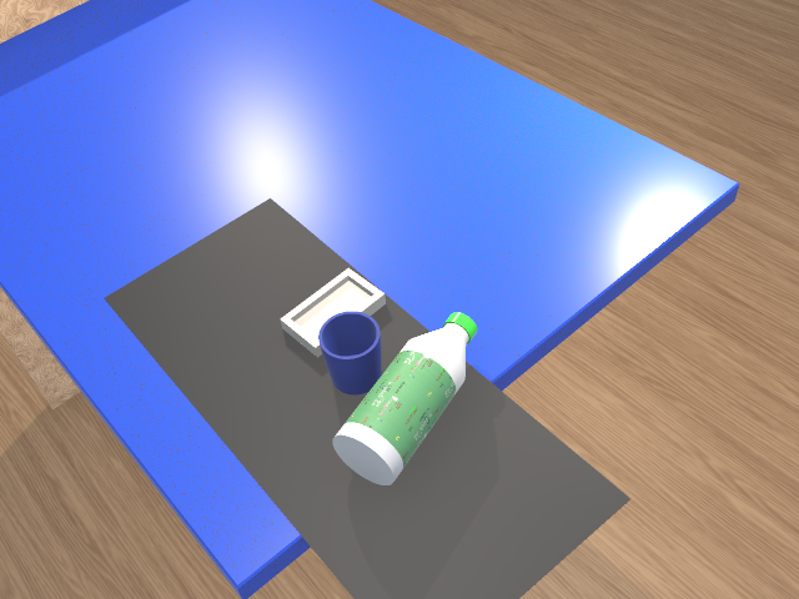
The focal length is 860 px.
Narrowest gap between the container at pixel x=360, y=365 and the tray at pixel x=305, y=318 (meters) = 0.018
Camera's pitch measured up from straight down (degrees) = 42
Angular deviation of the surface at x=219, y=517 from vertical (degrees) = 90
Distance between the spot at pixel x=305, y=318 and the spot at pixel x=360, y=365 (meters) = 0.122
